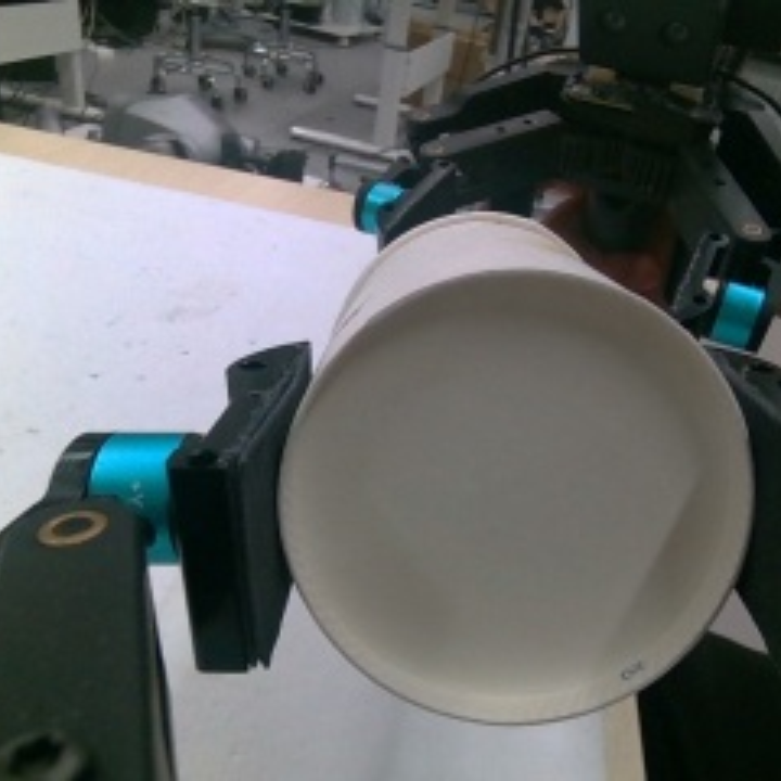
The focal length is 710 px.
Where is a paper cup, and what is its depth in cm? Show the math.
Location: (515, 496)
Edges: (327, 359), (705, 630)
Size in the image = sqrt((705 - 327)^2 + (630 - 359)^2) = 465 px
Physical size: about 5.5 cm
Depth = focal length * physical size / size in the image = 710 * 5.5 / 465 = 8.4 cm
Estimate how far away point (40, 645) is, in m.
0.05
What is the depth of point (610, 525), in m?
0.09
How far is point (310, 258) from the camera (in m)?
0.45
